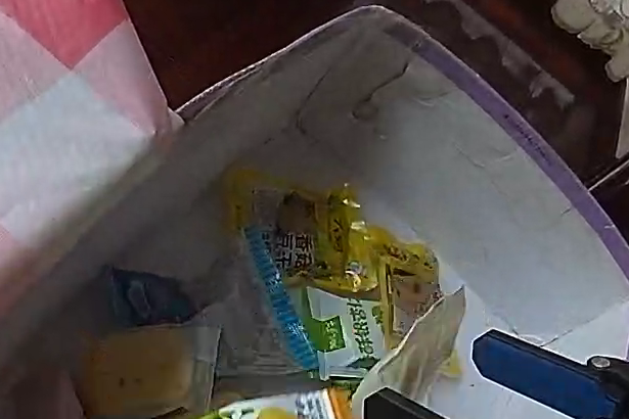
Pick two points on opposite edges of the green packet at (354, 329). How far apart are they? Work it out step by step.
Physical span ≈ 4.2 cm
Edges: (310, 337), (382, 325)
Span in the image = √((382 − 310)² + (337 − 325)²) = 73 px
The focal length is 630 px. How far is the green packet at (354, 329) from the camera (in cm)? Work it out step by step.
Distance from the camera = focal length × physical span / span in the image = 630 × 4.2 / 73 = 36.2 cm
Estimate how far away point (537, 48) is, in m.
1.55
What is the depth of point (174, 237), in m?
0.34
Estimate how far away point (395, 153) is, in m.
0.39
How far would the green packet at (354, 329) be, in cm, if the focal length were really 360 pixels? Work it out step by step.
Distance from the camera = focal length × physical span / span in the image = 360 × 4.2 / 73 = 20.7 cm
